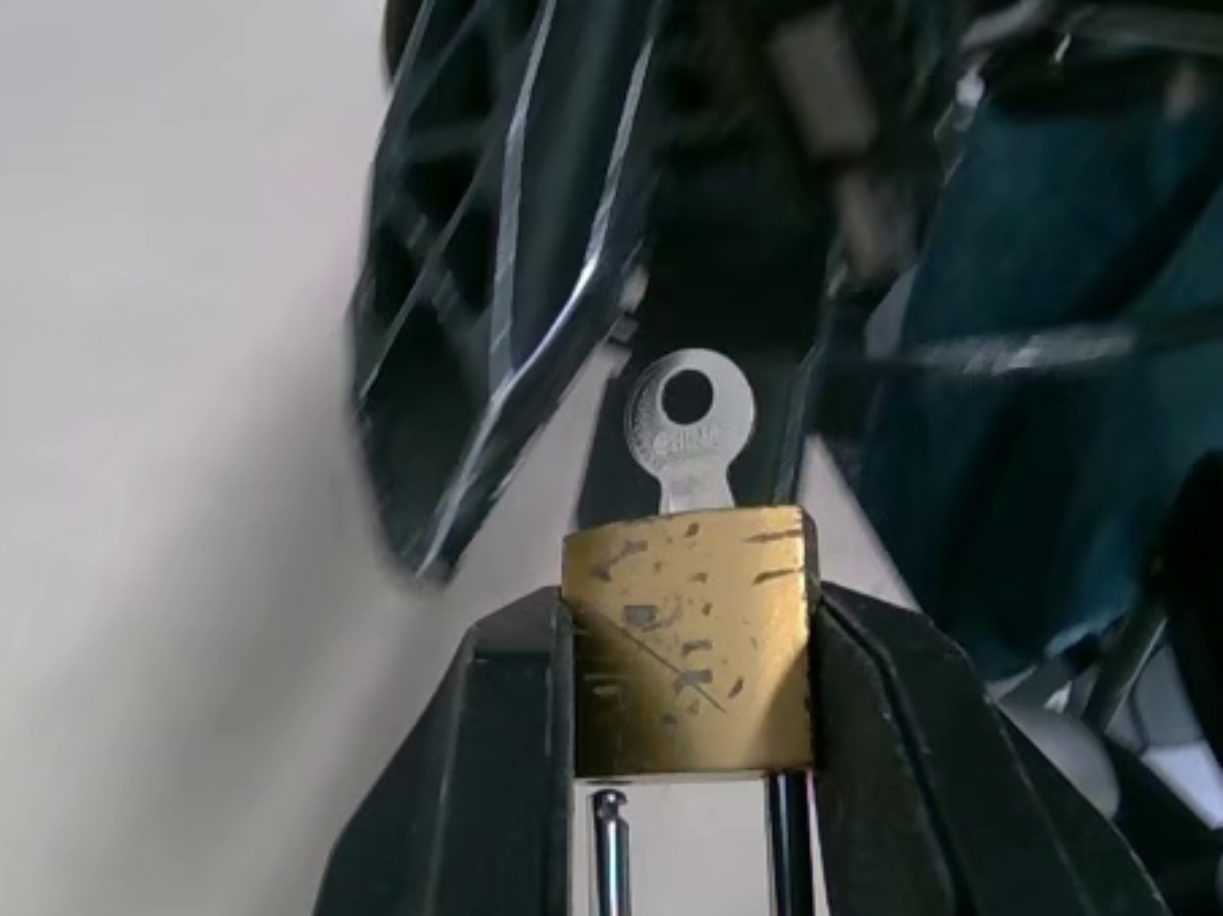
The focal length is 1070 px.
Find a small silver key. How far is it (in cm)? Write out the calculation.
Pixel: (692, 455)
Edge pixels: (627, 430), (751, 430)
Apparent size = 751 - 627 = 124 px
Real size ≈ 1.2 cm
Distance = focal length * real size / apparent size = 1070 * 1.2 / 124 = 10.4 cm
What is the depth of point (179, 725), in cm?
22.4
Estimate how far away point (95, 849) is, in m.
0.202
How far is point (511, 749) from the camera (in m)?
0.074
